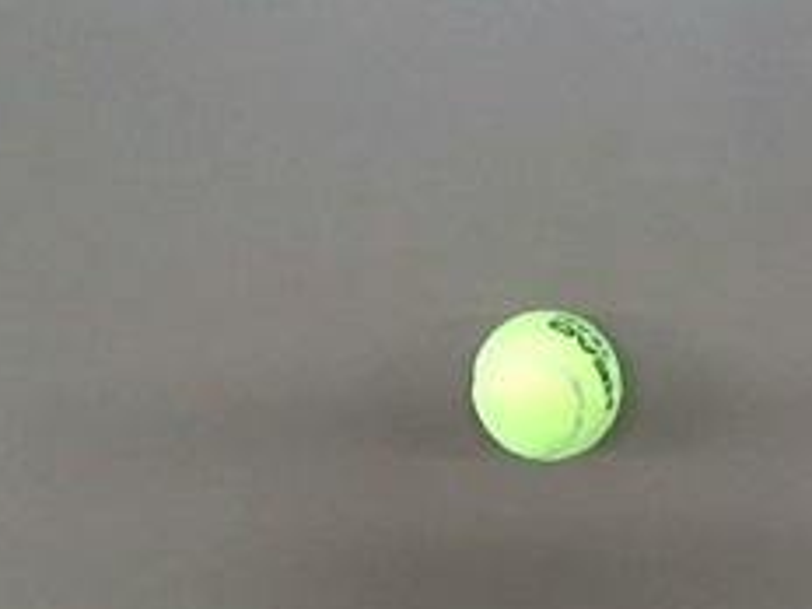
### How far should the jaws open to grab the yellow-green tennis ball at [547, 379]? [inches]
I'd say 2.6 in.

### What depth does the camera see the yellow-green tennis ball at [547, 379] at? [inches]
Maybe 22.9 in.

